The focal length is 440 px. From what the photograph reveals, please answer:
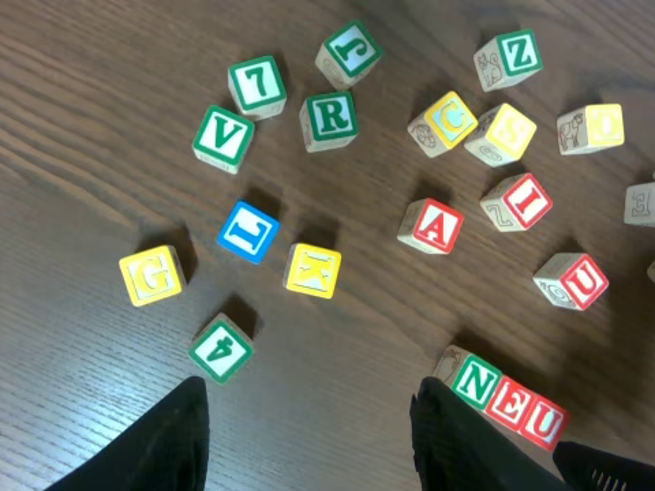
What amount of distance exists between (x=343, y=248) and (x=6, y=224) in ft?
0.721

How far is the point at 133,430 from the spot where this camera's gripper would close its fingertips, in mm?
37

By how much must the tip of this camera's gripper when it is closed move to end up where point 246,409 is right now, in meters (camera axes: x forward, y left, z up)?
(0.204, 0.050, -0.078)

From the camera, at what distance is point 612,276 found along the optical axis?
35.9 centimetres

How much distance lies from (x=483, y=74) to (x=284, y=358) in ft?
0.827

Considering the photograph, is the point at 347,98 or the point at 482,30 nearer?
the point at 347,98

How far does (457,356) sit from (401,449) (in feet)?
0.267

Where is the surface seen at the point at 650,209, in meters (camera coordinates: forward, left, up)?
(0.339, -0.240, 0.027)

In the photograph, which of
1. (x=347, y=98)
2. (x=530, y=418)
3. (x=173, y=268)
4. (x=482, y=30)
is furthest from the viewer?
(x=482, y=30)

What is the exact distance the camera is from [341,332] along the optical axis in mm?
314

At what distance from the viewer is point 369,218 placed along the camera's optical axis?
31.9 cm

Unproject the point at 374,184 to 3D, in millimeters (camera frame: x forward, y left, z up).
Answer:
(320, -33, 43)

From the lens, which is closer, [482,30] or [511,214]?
[511,214]

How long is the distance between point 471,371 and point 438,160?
0.496ft

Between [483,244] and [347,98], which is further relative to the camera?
[483,244]

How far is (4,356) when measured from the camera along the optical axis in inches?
10.58

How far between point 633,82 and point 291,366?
1.155ft

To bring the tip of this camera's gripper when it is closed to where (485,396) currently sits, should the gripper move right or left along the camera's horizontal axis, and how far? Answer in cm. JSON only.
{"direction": "right", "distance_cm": 11.1}

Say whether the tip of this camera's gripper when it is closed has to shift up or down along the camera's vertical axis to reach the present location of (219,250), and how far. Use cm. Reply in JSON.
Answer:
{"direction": "up", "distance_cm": 3.1}

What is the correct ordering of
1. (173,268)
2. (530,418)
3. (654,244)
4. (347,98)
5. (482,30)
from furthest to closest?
(654,244), (482,30), (530,418), (347,98), (173,268)

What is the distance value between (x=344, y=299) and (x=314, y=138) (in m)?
0.113

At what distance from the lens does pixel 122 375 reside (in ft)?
0.929

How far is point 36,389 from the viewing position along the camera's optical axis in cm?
27.2

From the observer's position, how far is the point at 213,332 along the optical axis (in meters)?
0.267

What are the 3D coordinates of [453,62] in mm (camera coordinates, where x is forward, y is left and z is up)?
(334, -94, 137)

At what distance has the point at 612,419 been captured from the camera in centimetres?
35.7

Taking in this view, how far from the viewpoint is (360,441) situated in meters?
0.316
